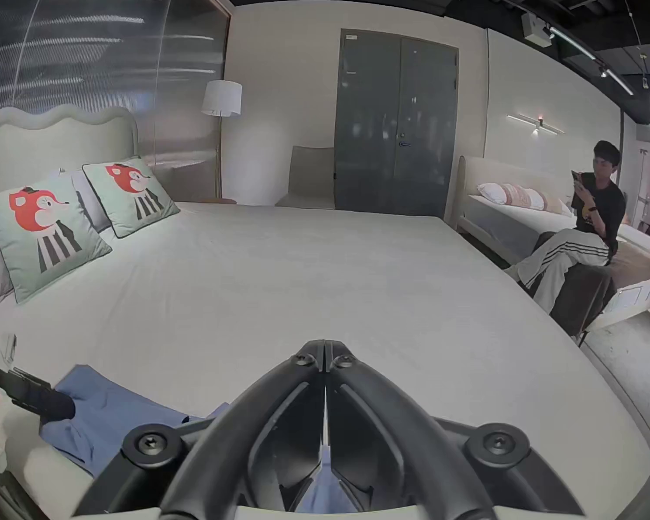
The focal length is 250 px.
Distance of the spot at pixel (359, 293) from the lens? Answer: About 60.3 centimeters.
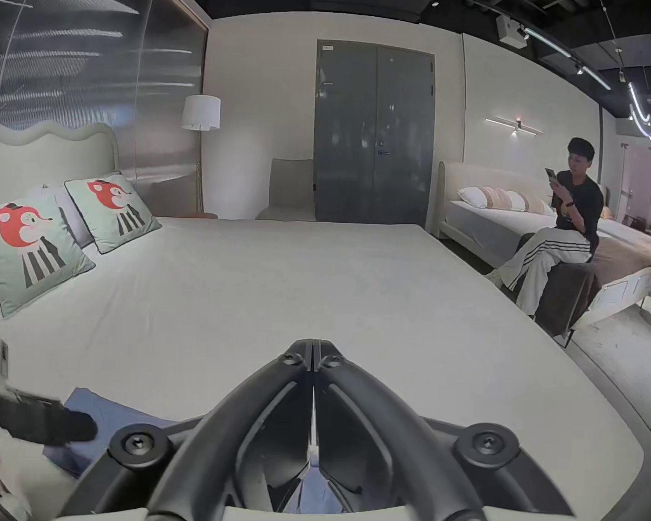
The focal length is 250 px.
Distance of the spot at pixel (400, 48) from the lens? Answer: About 215.8 centimeters.
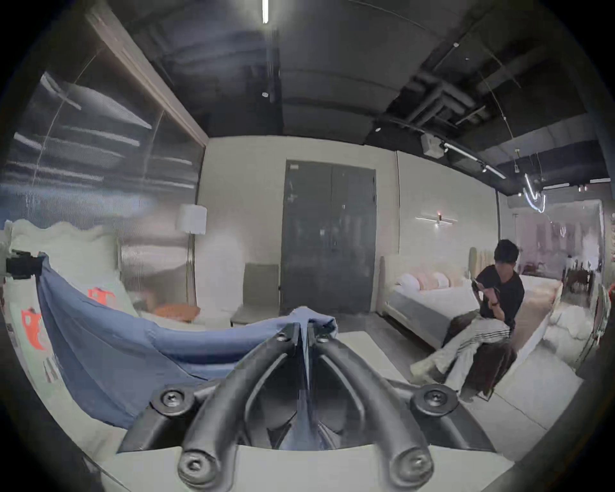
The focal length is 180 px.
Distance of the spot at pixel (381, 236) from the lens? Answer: About 275.4 centimeters.
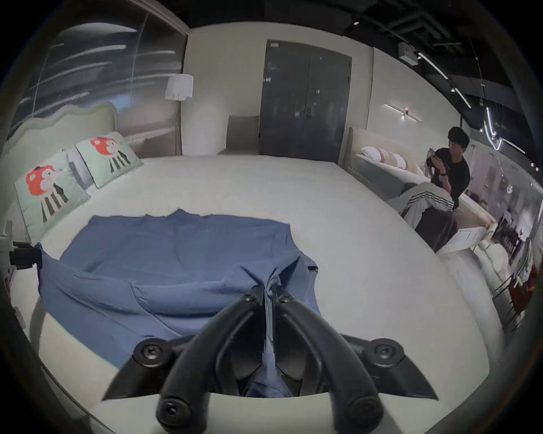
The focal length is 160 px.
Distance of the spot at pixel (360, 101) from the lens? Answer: About 203.8 centimeters.
